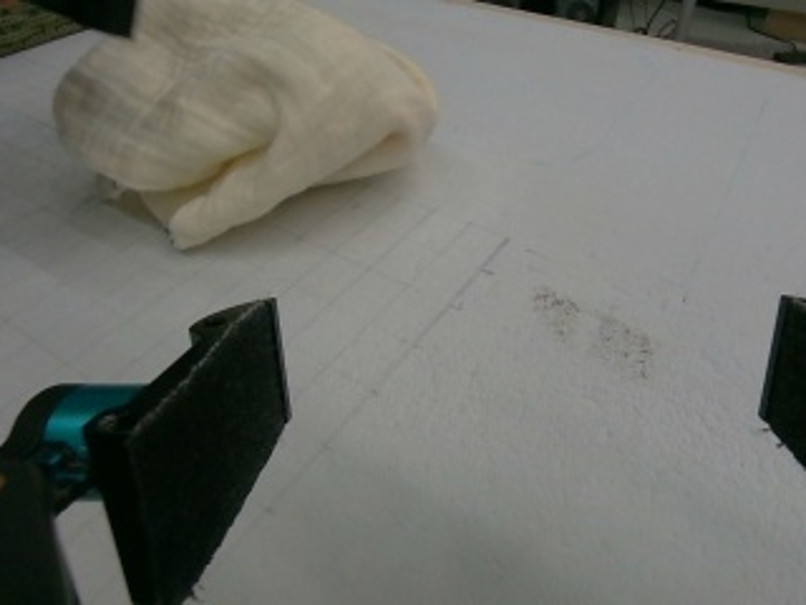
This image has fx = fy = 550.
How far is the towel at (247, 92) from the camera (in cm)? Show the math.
True size ≈ 12.6 cm
Edges: (82, 157), (375, 42)
Size in pixels = √((375 − 82)² + (157 − 42)²) = 315 px
Distance = focal length × true size / size in pixels = 550 × 12.6 / 315 = 22.0 cm
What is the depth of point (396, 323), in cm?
20.4
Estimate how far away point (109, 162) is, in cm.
21.4
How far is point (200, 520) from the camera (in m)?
0.068
